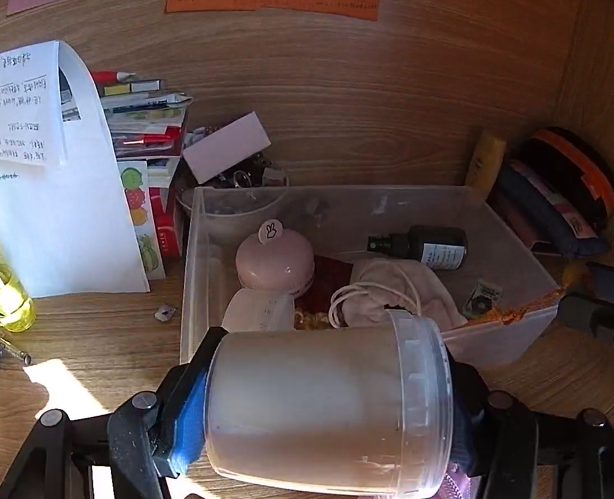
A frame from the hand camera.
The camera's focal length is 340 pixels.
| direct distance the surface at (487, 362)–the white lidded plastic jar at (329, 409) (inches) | 7.8 |
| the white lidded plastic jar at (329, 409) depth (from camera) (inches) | 3.1 |
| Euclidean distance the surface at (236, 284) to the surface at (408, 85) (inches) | 11.1 |
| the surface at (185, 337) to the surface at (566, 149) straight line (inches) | 18.0 |
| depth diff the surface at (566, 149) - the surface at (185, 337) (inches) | 6.9 |
